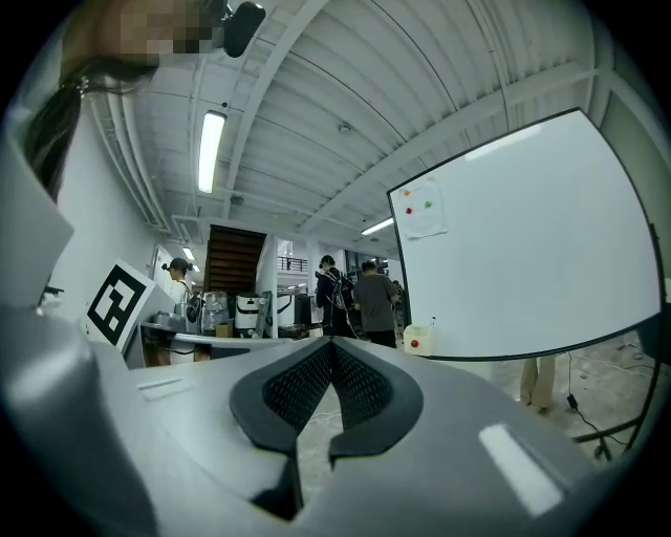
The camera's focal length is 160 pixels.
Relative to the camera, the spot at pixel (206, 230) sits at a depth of 266.5 cm.
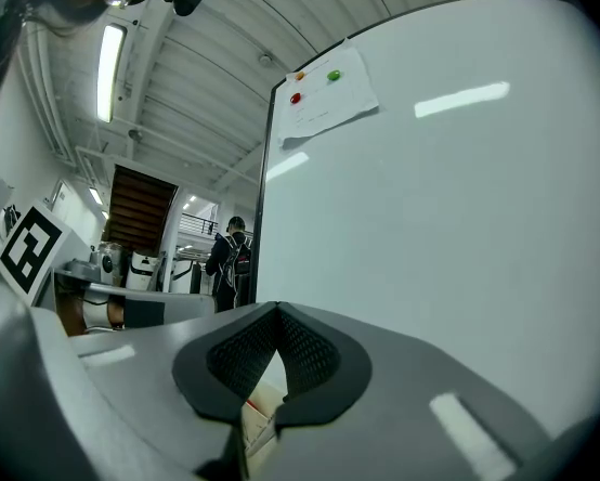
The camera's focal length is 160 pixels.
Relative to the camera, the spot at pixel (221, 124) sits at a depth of 156.9 cm.
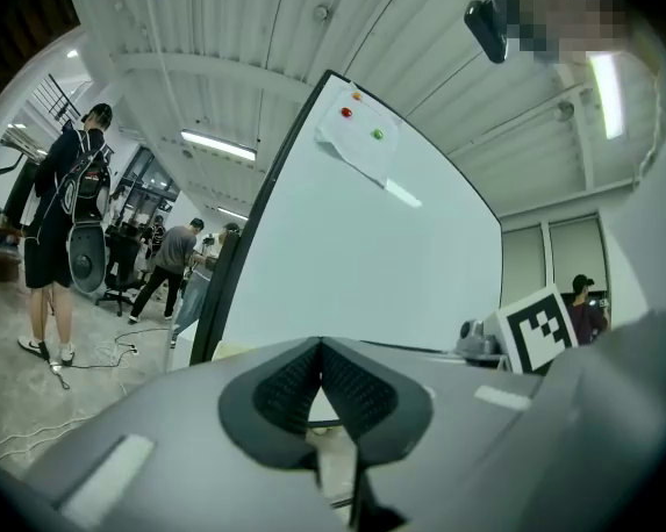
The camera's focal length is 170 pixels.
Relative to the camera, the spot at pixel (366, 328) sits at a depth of 34.1 cm.
